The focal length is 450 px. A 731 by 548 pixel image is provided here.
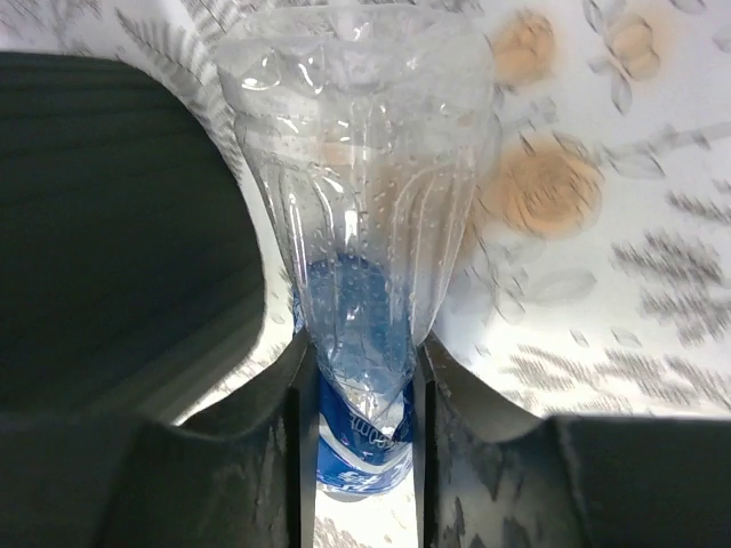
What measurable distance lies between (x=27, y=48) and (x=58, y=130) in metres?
0.146

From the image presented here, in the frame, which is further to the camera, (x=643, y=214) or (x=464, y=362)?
(x=464, y=362)

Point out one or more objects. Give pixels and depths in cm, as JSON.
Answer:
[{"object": "crumpled bottle", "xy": [359, 204], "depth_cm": 12.6}, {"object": "bin wall", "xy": [114, 228], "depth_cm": 15.1}]

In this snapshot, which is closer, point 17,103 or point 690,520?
point 690,520

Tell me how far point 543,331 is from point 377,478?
74 mm

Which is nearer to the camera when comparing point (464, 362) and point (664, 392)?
point (664, 392)

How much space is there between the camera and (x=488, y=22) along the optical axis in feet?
0.401

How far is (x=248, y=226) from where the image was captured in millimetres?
200

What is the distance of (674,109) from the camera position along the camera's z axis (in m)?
0.108

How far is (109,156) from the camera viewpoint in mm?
158

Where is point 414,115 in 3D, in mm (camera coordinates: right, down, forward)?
(12, -46, 126)

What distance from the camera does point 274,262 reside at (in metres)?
0.207

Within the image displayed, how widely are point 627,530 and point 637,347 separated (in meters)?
0.126

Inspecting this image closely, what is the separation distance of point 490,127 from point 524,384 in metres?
0.091

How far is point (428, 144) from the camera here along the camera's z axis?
129 millimetres

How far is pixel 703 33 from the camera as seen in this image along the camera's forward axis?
0.330ft

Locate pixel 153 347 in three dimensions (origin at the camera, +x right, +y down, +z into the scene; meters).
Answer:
(-0.079, 0.025, 0.162)

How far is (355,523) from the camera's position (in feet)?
0.867
